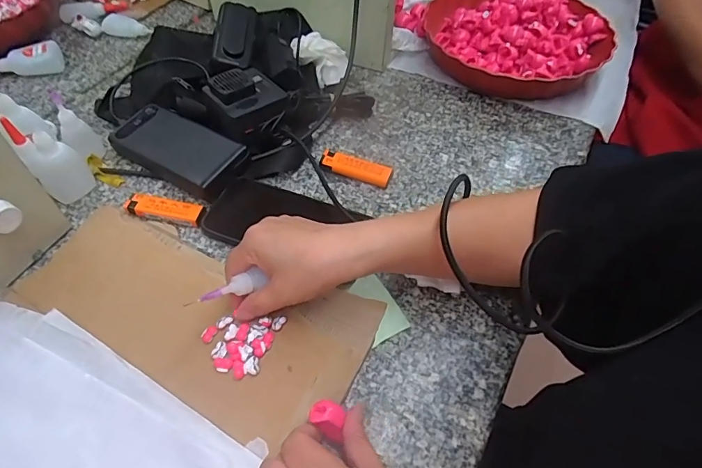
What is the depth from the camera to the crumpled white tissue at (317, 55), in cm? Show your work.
Opposite edges: (301, 36), (339, 82)
True size across the line of sight ≈ 7.7 cm
Apparent size = sqrt((339 - 301)^2 + (82 - 36)^2) = 60 px
Focal length ≈ 440 px
Distance = focal length * true size / apparent size = 440 * 7.7 / 60 = 56.5 cm
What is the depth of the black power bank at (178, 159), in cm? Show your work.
Opposite edges: (128, 120), (234, 179)
True size across the line of sight ≈ 13.2 cm
Apparent size = sqrt((234 - 128)^2 + (179 - 120)^2) = 121 px
Distance = focal length * true size / apparent size = 440 * 13.2 / 121 = 48.0 cm
